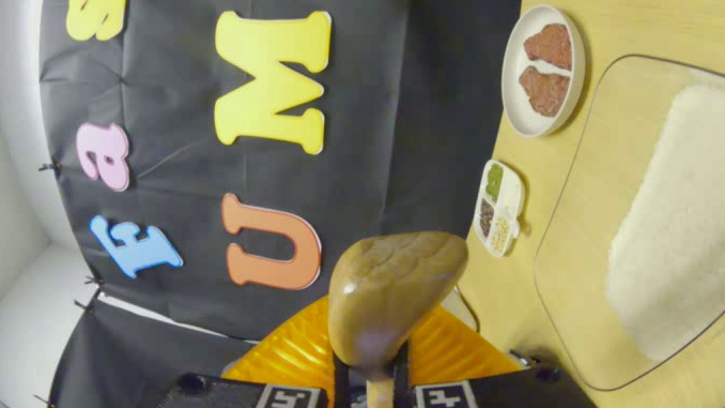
Seen from the camera, the spot at (332, 18) lies at a depth of 62.7 cm.
Measured from the camera, the spot at (385, 78) is 68.3 cm away.
In this image, the depth of the spot at (105, 87) is roughly 72.2 cm.
Along the optical axis, the spot at (250, 170) is offset behind the spot at (544, 233) by 40.2 cm.
Relative to the spot at (288, 374), the spot at (214, 150) is further back by 73.8 cm.
Taking depth into account, the spot at (288, 374) and the spot at (214, 150) are 84.6 cm apart.
